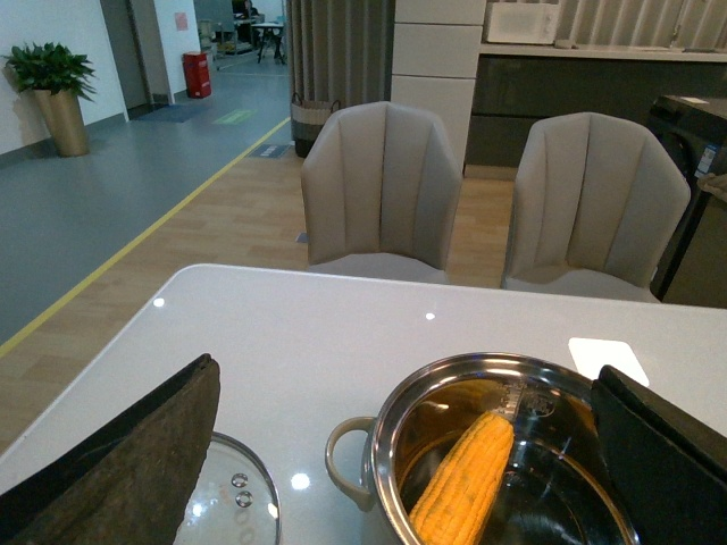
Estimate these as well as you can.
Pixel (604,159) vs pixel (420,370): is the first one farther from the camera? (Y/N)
Y
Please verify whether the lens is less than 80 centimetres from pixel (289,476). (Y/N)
Y
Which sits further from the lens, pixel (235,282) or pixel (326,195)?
pixel (326,195)
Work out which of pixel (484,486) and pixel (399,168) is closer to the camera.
pixel (484,486)
